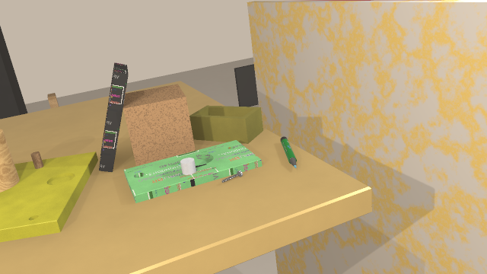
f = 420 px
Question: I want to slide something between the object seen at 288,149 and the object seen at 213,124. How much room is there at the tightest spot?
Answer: 4 cm

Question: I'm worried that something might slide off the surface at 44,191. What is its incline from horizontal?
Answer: 0 deg

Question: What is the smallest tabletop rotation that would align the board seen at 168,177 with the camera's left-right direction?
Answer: 23 deg

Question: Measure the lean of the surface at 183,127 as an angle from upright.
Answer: 0 deg

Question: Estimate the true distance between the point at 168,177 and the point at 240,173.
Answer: 8 cm

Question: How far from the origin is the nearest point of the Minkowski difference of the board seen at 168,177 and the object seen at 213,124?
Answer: 1 cm

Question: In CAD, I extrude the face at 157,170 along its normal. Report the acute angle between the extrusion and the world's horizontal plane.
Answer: 90 deg

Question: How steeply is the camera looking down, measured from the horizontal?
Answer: 21 deg

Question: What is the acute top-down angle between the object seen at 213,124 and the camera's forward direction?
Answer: 61 deg

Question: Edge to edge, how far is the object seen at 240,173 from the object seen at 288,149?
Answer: 6 cm

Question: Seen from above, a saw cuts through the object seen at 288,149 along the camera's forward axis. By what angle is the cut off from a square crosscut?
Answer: 86 deg

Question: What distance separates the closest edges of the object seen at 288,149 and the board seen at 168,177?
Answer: 3 cm

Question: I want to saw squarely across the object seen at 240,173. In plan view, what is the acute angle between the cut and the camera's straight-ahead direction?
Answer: 38 deg

